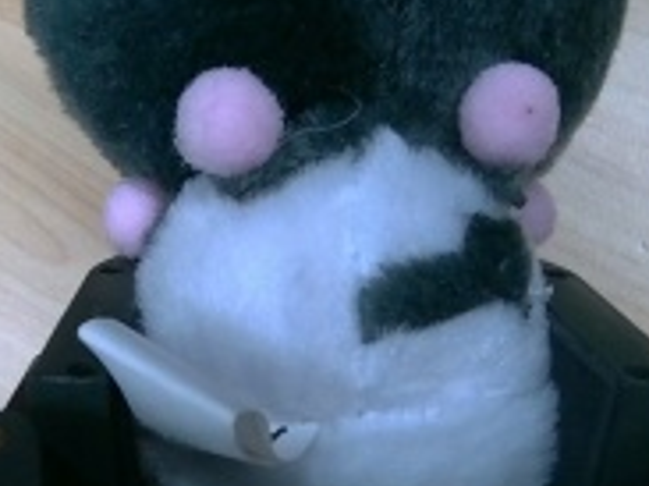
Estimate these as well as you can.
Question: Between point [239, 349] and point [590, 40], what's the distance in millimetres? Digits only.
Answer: 46

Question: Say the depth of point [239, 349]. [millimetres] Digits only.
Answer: 75

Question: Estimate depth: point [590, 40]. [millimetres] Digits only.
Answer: 79

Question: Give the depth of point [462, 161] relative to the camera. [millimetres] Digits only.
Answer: 77

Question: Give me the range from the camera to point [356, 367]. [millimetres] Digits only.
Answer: 73

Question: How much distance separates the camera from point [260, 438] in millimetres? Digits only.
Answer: 73

